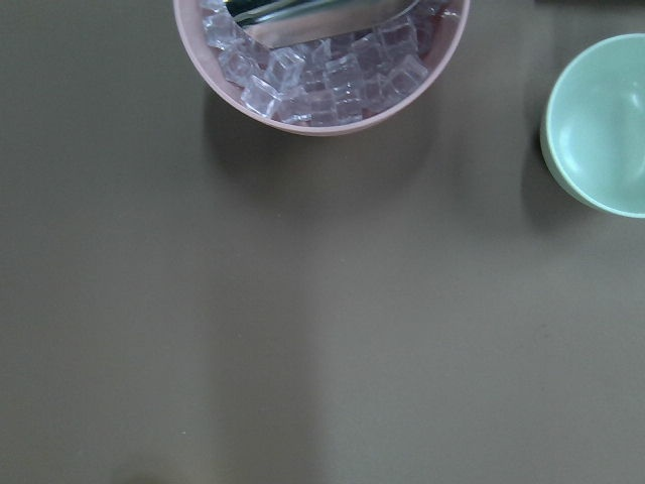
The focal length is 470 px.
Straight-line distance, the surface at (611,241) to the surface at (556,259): 1.9 inches.
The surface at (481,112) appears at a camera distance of 15.8 inches.
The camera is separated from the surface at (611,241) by 15.4 inches.
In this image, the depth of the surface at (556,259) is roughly 15.5 inches.
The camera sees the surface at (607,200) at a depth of 14.8 inches.
